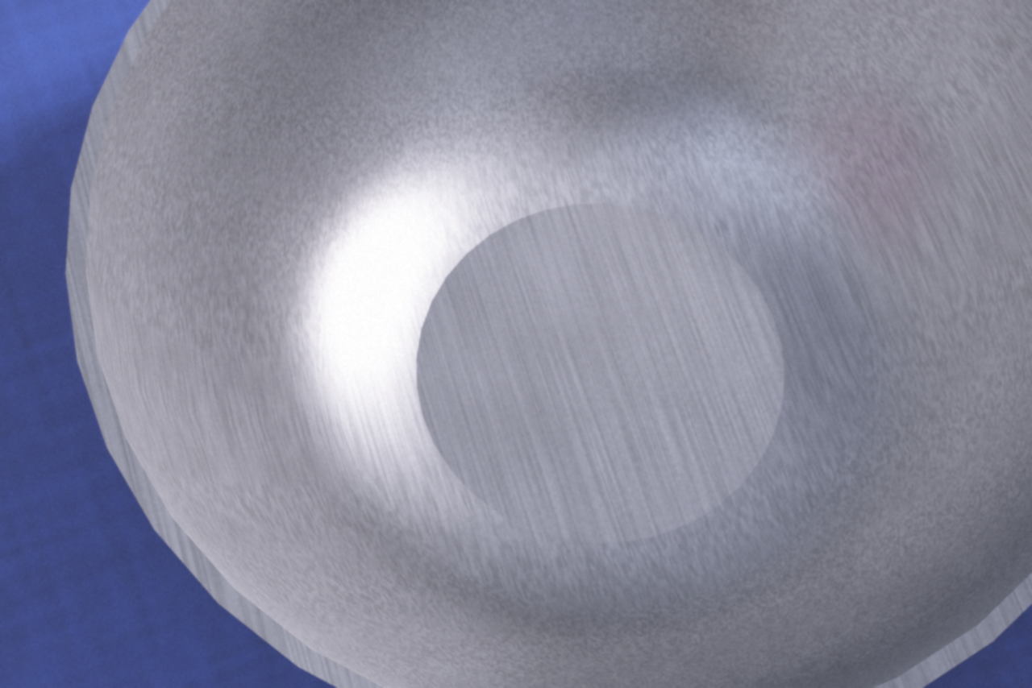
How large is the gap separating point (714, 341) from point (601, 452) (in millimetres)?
31

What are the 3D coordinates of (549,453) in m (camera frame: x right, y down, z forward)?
(0.006, 0.020, 0.340)

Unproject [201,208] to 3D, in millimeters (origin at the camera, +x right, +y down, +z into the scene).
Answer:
(-54, -23, 326)

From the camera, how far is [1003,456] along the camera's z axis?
12.24 inches

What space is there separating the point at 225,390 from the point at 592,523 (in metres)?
0.069

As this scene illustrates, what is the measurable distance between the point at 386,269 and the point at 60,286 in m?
0.063

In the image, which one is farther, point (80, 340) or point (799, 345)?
point (799, 345)

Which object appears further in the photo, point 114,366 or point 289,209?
point 289,209

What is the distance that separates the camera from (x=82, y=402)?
0.348 m

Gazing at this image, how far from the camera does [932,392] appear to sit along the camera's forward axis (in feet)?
1.087

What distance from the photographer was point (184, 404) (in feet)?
1.016

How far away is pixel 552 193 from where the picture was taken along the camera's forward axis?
1.184 ft

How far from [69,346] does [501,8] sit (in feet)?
0.337

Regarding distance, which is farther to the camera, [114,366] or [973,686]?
[973,686]

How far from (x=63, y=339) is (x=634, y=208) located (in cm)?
11.1

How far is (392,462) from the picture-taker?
1.107ft

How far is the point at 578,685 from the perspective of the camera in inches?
11.97

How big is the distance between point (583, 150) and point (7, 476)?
0.405ft

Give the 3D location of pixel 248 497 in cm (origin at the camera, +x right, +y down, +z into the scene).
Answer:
(-4.4, 2.5, 31.1)

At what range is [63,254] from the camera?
0.361m

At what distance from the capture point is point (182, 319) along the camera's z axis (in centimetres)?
31.7
